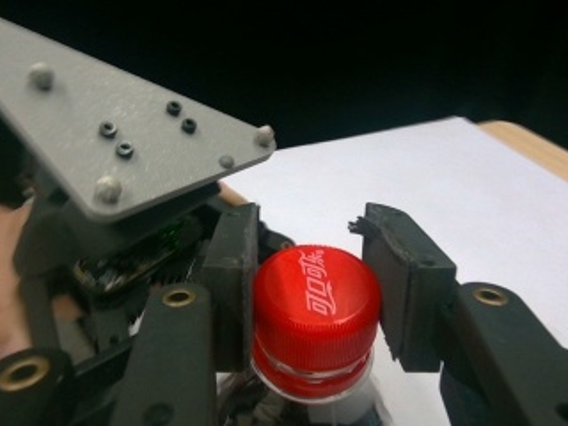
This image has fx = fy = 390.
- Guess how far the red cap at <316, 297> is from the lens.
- Approximately 82 mm.
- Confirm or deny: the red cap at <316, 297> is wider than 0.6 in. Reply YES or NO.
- YES.
